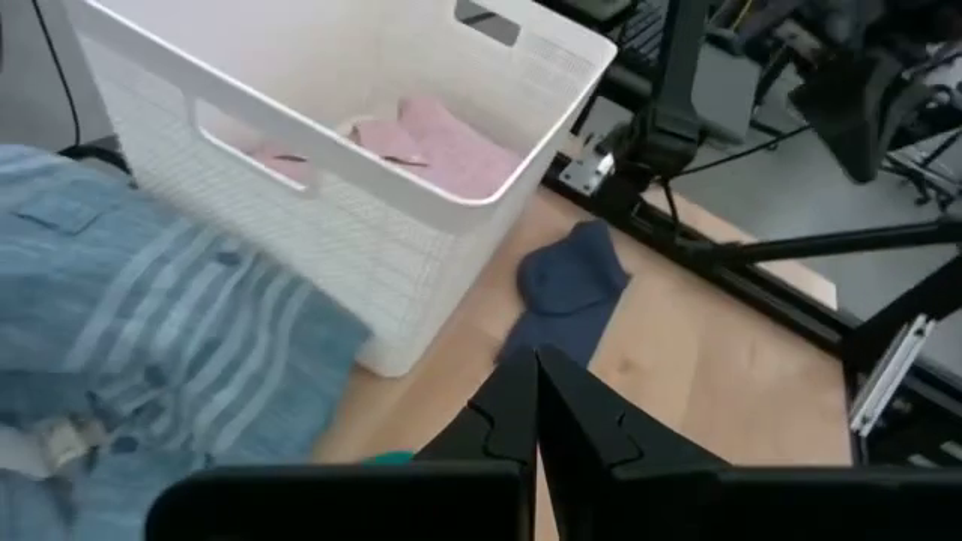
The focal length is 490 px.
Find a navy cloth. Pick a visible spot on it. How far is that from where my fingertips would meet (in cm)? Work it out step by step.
Where the fingertips would meet: pixel (530, 360), depth ~ 11.0 cm
Navy cloth: pixel (573, 277), depth ~ 55.8 cm
Ahead = object depth - fingertip depth = 55.8 - 11.0 = 44.8 cm
Right of the fingertips ~ 9.1 cm
Down from the fingertips ~ -1.7 cm
Distance = sqrt(ahead**2 + right**2 + down**2) = sqrt(44.8**2 + 9.1**2 + (-1.7)**2) = 45.7 cm
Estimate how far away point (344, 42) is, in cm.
55.1
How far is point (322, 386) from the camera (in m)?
0.330
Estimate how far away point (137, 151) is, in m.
0.346
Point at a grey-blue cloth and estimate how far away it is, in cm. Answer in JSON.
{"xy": [172, 338], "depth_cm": 26.4}
